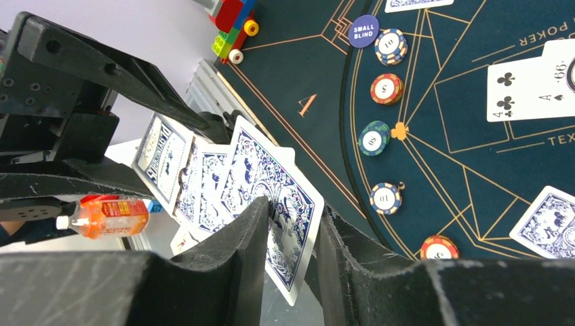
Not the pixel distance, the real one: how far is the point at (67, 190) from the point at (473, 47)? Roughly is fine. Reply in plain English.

The point at (473, 47) lies at a distance from the point at (67, 190) of about 42 cm.

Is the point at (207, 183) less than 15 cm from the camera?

No.

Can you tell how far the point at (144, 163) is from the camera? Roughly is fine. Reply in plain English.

The distance between the lens and the point at (144, 163) is 25 cm.

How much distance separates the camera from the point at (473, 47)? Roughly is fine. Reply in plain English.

From the lens, the point at (473, 47) is about 34 cm away.

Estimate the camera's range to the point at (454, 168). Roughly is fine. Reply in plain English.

The point at (454, 168) lies at roughly 35 cm from the camera.

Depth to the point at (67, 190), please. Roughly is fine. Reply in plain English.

The estimated depth of the point at (67, 190) from the camera is 21 cm.

